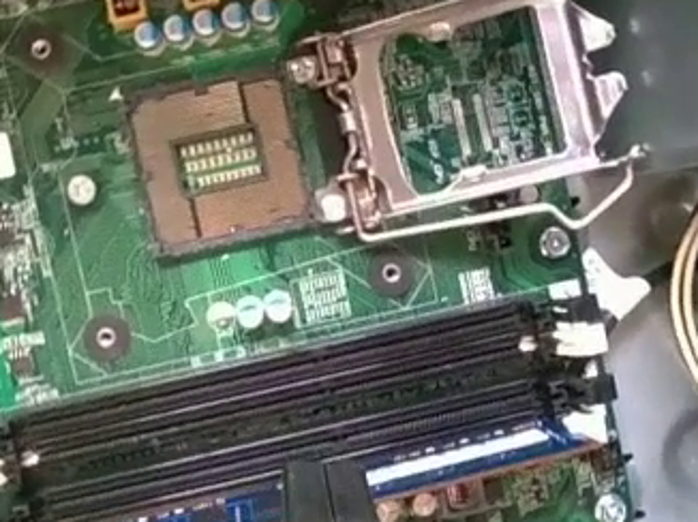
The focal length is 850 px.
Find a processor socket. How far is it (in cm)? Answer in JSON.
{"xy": [221, 163], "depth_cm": 21.7}
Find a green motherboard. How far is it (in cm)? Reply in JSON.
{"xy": [93, 227], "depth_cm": 21.6}
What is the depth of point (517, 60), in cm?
21.8
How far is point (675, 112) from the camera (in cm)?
17.7
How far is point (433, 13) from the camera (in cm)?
20.4
